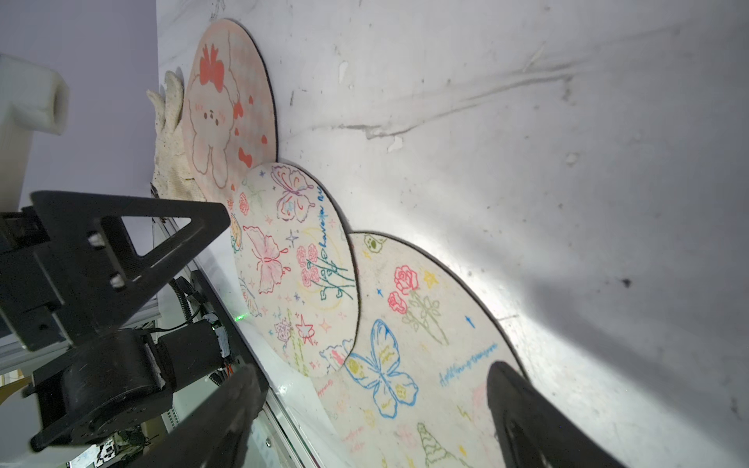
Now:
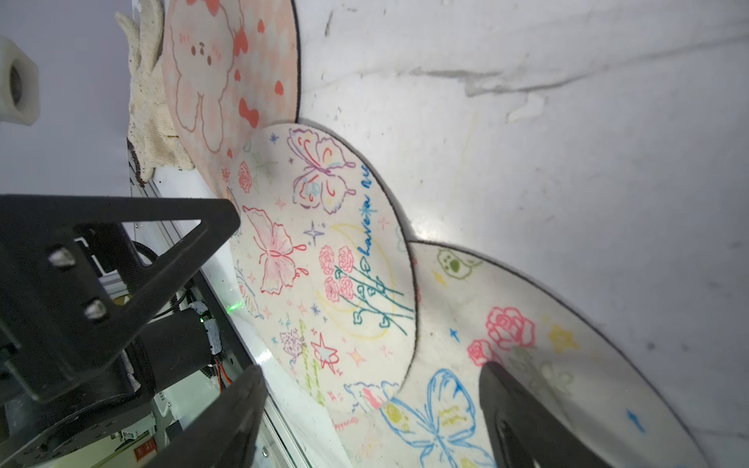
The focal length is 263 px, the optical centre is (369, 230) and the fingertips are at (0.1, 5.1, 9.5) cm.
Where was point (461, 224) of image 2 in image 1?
[374, 217]
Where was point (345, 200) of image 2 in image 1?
[309, 211]
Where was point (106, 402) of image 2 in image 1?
[138, 391]
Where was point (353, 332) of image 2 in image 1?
[321, 306]
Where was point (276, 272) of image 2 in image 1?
[269, 274]
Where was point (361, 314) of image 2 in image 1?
[325, 291]
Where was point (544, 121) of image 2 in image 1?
[404, 150]
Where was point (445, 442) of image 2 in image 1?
[385, 376]
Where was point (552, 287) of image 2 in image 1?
[422, 247]
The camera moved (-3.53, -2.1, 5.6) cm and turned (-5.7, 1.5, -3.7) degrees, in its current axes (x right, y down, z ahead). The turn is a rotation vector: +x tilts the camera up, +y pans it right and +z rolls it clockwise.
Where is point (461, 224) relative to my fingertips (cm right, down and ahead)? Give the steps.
Match in image 1: (374, 217)
Lens distortion: small
Without the rotation = (374, 217) rotated by (5.7, -1.5, 3.7) degrees = (369, 191)
Disparity in x = 369 - 461 = -92 px
Pixels from centre = 369 - 369 = 0 px
Depth = (focal length * move right - pixels from centre * move ahead) / disparity = (263 * (-3.53) - 0 * 5.6) / (-92) = (-928.39 - 0) / (-92) = -928.39 / (-92) = 10.1 cm
Right of the camera = (x - centre x) * depth / focal length = (461 - 369) * 10.1 / 263 = 3.5 cm
Down from the camera = (y - centre y) * depth / focal length = (224 - 230) * 10.1 / 263 = -0.2 cm
From the fingertips = (right, down, depth) - fingertips = (3.5, -0.2, 10.1) - (0.1, 5.1, 9.5) = (3.4, -5.3, 0.6) cm
If I closed now, would that point be between the fingertips? no
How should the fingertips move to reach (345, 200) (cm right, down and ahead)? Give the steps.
Match in image 1: (309, 211)
Lens distortion: small
Without the rotation = (309, 211) rotated by (5.7, -1.5, 3.7) degrees = (303, 180)
Disparity in x = 303 - 345 = -42 px
Pixels from centre = 303 - 369 = -66 px
Depth = (focal length * move right - pixels from centre * move ahead) / disparity = (263 * (-3.53) - (-66) * 5.6) / (-42) = (-928.39 - (-369.6)) / (-42) = -558.79 / (-42) = 13.3 cm
Right of the camera = (x - centre x) * depth / focal length = (345 - 369) * 13.3 / 263 = -1.2 cm
Down from the camera = (y - centre y) * depth / focal length = (200 - 230) * 13.3 / 263 = -1.5 cm
From the fingertips = (right, down, depth) - fingertips = (-1.2, -1.5, 13.3) - (0.1, 5.1, 9.5) = (-1.3, -6.6, 3.8) cm
If I closed now, would that point be between the fingertips? no
